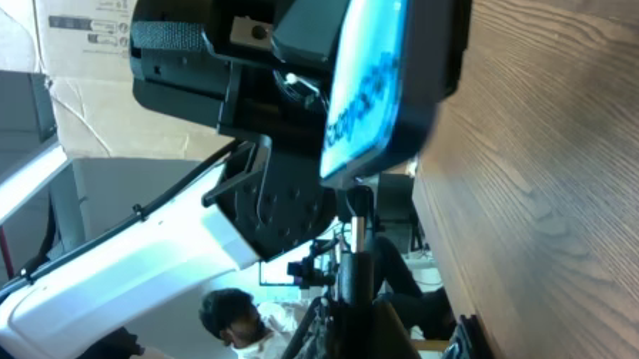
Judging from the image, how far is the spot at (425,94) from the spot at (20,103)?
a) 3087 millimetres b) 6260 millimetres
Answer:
a
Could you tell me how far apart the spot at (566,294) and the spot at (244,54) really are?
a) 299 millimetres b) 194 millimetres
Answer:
a
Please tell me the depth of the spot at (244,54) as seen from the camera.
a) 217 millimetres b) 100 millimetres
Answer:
a
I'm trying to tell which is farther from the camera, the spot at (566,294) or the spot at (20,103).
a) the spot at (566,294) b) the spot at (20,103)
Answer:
b
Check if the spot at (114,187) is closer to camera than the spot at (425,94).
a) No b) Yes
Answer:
a
